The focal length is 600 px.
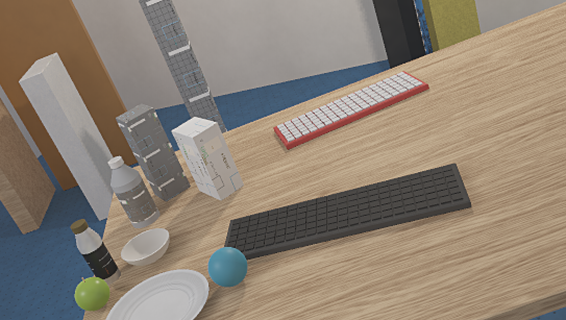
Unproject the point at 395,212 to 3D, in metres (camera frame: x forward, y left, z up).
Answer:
(1.007, -0.187, -0.087)

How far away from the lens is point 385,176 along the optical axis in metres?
1.15

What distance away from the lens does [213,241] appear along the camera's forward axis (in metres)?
1.15

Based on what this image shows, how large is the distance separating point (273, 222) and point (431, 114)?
44.5cm

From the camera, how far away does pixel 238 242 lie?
1.09 metres

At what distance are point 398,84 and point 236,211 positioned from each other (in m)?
0.52

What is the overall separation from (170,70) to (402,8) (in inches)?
43.79

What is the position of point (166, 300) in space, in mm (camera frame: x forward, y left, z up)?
(1023, 201, -243)

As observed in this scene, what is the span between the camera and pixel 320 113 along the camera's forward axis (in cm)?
147.1

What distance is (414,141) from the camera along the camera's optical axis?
1231mm

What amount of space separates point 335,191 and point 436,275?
0.34 meters

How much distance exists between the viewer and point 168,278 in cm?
106.6

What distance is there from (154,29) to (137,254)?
1.77 metres

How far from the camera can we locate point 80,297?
1.04 meters

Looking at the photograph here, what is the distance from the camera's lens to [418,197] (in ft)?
3.35

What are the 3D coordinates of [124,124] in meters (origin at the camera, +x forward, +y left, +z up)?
(1.297, 0.342, 0.076)

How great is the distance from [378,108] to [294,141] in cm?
20.9

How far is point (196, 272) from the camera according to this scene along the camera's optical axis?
1.05m

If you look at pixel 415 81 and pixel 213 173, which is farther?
pixel 415 81
